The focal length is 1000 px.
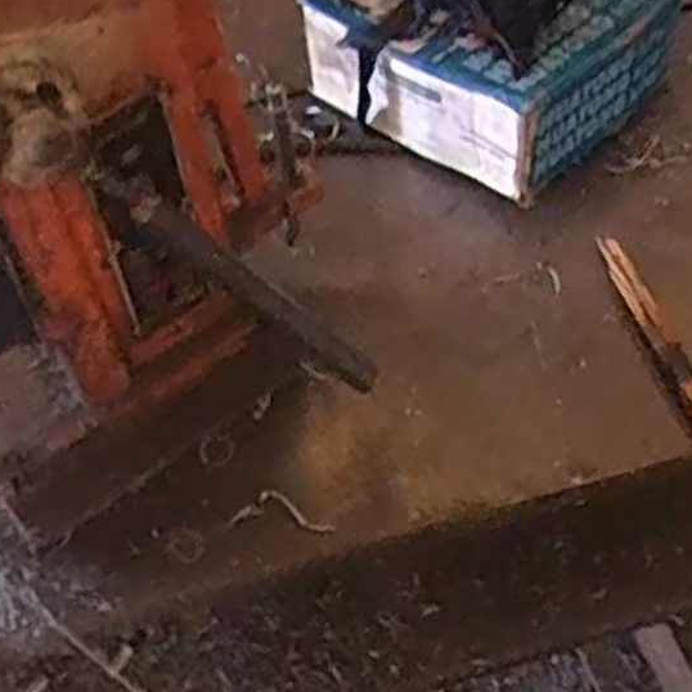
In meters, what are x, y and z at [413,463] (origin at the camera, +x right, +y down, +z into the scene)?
(0.051, 0.088, 0.751)

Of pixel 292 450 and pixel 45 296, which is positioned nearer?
pixel 45 296

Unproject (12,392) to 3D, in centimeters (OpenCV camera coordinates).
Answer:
(-22.9, 3.2, 69.7)

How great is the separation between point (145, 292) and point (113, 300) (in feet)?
0.089

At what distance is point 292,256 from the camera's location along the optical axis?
872 millimetres

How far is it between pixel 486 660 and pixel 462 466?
0.402 meters

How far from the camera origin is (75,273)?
613 millimetres

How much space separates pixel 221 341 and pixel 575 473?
28.4 centimetres

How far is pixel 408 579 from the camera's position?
3.511 ft

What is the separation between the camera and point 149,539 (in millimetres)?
736

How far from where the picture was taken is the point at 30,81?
1.615ft

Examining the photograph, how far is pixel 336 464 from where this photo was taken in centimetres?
75.6

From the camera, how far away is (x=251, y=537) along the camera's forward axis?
733mm

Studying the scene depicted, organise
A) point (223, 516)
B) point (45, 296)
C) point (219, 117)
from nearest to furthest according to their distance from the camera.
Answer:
point (45, 296) < point (219, 117) < point (223, 516)

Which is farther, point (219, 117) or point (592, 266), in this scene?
point (592, 266)

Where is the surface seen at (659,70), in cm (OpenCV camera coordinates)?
(28.6, -25.2, 90.4)

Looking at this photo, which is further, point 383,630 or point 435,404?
point 383,630

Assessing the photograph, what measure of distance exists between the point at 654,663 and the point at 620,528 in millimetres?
405

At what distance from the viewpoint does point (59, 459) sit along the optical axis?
69.9 centimetres

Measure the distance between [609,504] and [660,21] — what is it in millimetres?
495

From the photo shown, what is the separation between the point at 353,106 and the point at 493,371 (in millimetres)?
308

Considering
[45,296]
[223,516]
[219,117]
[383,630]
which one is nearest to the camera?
[45,296]

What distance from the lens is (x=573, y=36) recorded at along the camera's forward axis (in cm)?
83.3
